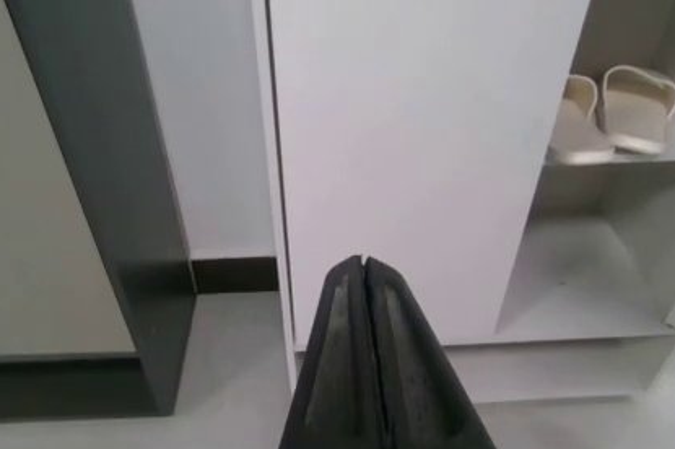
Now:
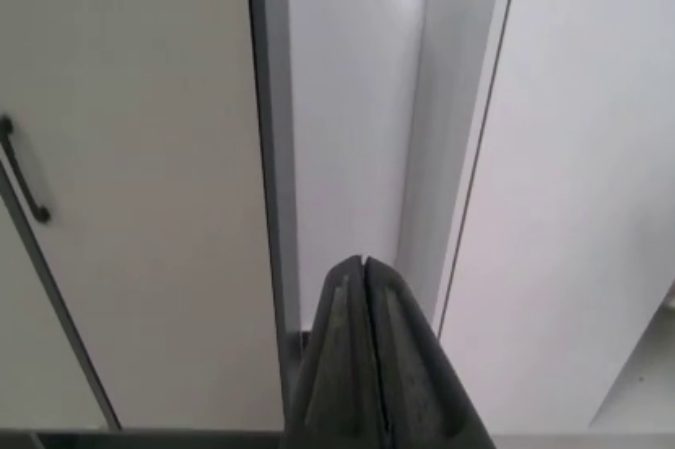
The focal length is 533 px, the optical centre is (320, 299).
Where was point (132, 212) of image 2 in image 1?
out of view
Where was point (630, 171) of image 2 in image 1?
out of view
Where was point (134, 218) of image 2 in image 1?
out of view
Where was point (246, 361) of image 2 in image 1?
[58, 258]
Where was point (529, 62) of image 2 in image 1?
out of view
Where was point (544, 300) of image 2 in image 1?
[399, 150]
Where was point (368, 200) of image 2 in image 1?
[231, 85]
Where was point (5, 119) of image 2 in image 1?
out of view
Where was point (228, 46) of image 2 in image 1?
out of view
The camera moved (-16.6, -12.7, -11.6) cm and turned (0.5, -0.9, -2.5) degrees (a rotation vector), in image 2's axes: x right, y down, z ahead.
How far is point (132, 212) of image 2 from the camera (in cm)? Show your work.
In image 1: out of view, so can't triangulate
Depth ≈ 51.3 cm
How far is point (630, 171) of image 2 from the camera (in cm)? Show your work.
In image 1: out of view, so can't triangulate
Depth ≈ 48.1 cm
